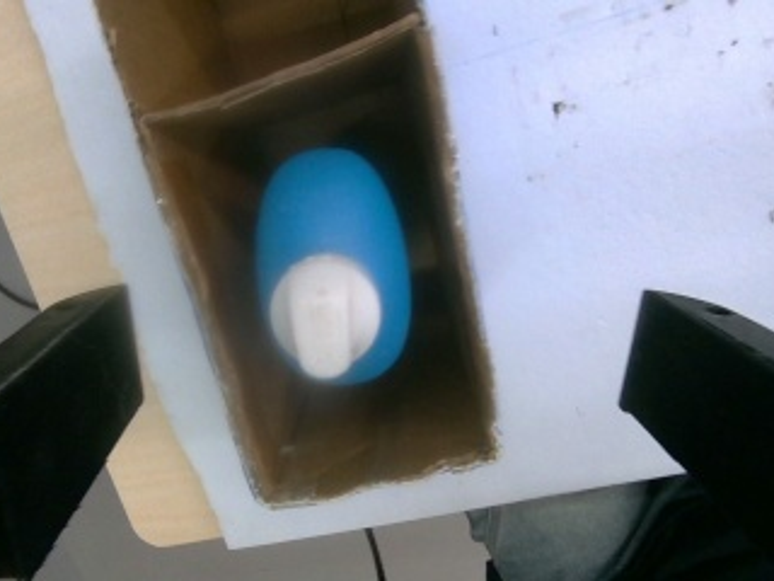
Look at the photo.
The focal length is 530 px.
the white cap width estimate ... 31 millimetres
depth reading for the box ... 169 millimetres
the blue bottle measured width ... 51 millimetres
line length the box @ (238, 98) to the white cap @ (325, 303) ... 76 millimetres
